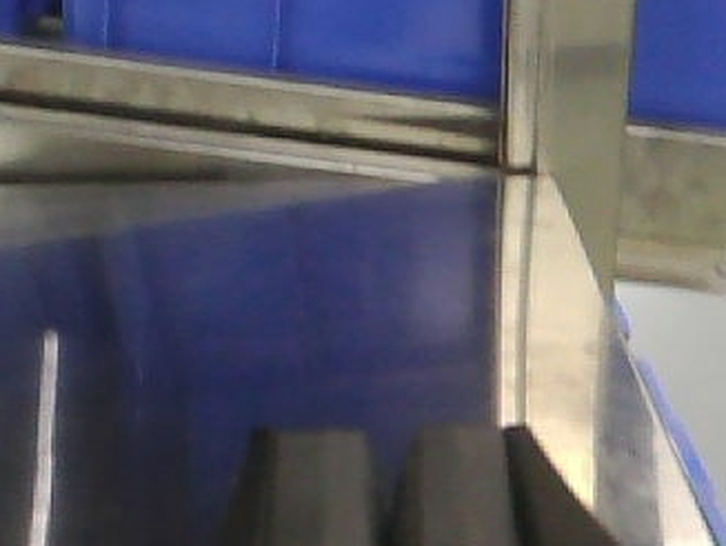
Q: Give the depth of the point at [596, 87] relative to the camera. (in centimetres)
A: Approximately 55.2 centimetres
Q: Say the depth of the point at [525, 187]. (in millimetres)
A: Approximately 567 millimetres
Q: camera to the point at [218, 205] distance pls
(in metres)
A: Approximately 0.566 metres
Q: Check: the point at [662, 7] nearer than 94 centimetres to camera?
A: Yes
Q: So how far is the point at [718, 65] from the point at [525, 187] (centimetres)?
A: Approximately 14.5 centimetres
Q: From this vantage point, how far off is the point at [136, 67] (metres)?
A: Approximately 0.594 metres
